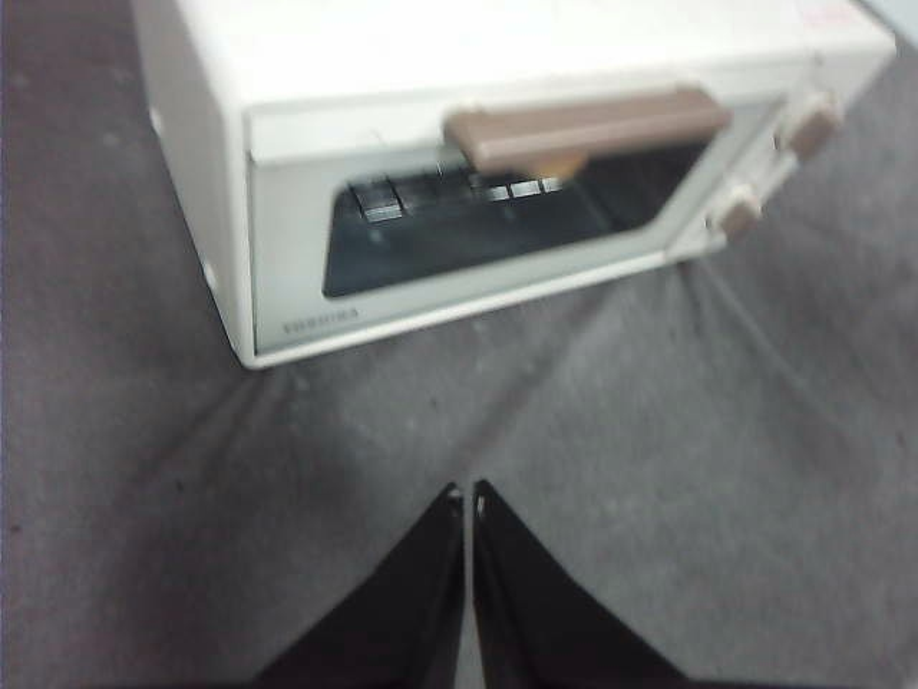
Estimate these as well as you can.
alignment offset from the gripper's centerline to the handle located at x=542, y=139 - Right: 28 millimetres, then up: 58 millimetres.
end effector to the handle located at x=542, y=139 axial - 149 millimetres.
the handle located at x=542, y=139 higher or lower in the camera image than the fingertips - Higher.
